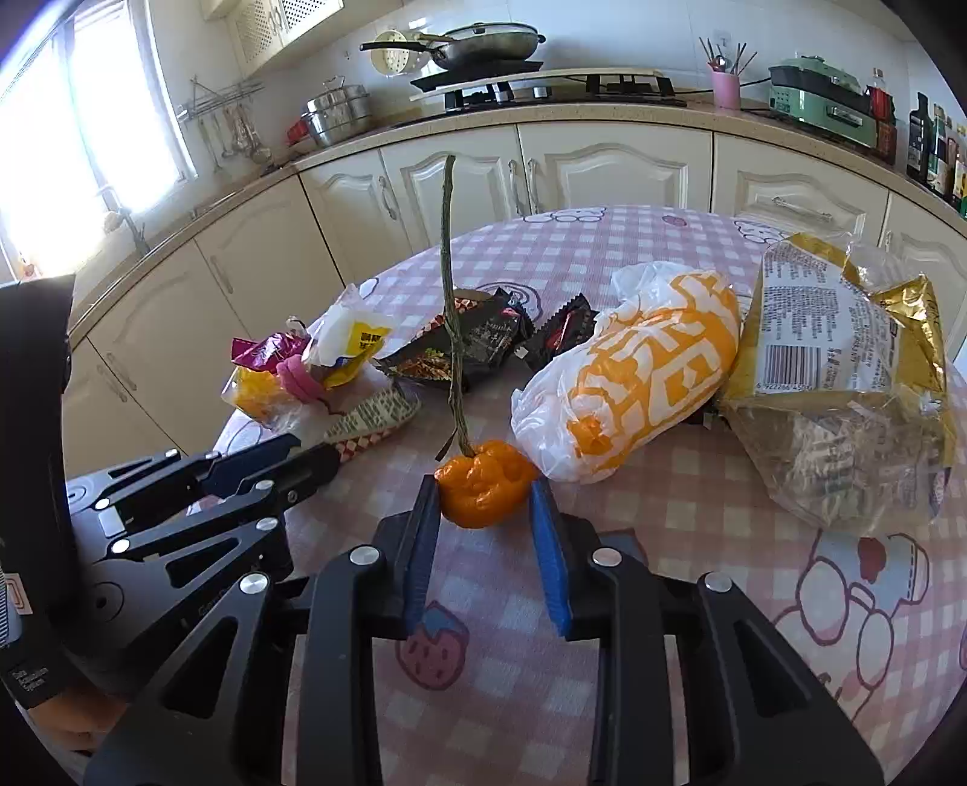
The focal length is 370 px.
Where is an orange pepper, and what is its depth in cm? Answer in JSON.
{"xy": [485, 487], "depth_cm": 11.9}
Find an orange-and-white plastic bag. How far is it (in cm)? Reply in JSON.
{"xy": [656, 356], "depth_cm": 11.4}
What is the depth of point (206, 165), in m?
1.078
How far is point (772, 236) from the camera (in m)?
0.250
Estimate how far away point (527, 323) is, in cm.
18.9
